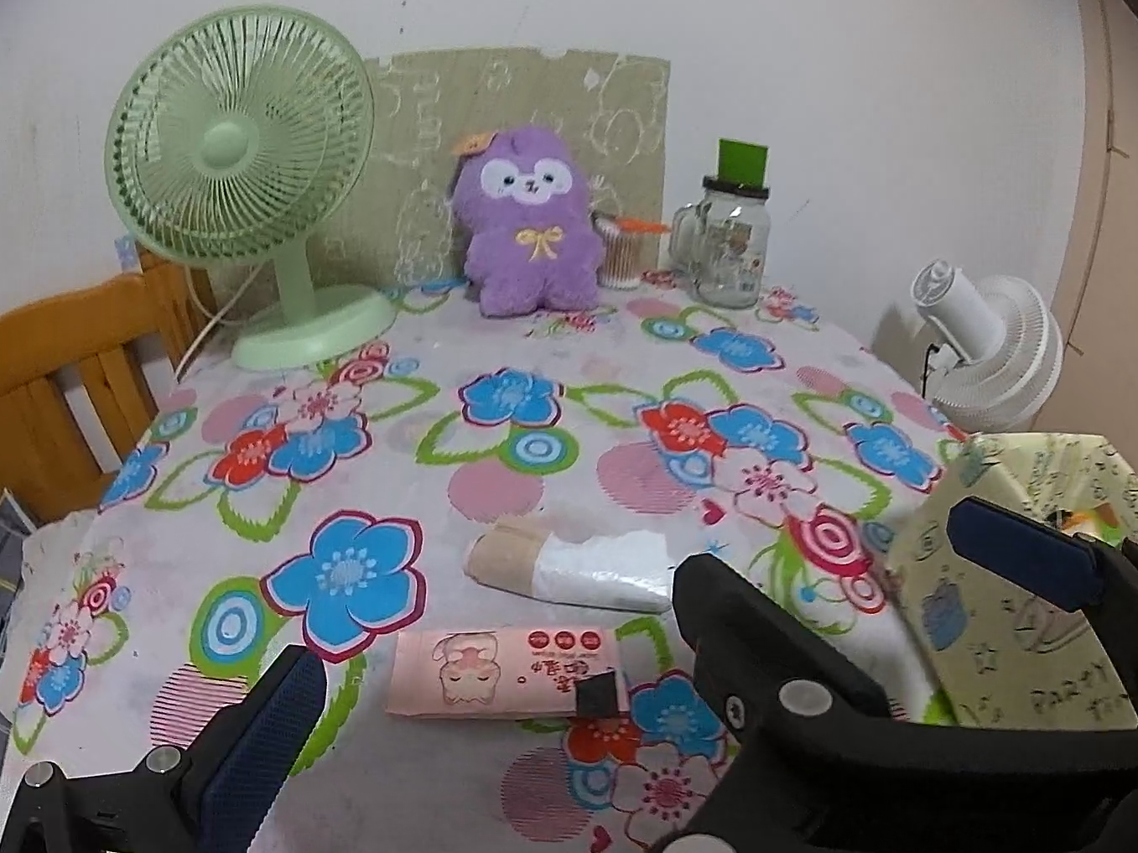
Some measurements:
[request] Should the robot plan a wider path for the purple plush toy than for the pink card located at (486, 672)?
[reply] yes
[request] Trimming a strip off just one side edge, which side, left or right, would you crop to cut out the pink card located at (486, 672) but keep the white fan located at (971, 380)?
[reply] left
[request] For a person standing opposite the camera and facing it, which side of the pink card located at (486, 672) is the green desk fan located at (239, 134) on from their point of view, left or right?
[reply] right
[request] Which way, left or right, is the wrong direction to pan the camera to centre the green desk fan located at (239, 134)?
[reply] right
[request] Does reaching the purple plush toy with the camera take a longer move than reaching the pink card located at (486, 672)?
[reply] yes
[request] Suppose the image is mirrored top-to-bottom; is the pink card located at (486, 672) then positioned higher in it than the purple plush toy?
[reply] yes
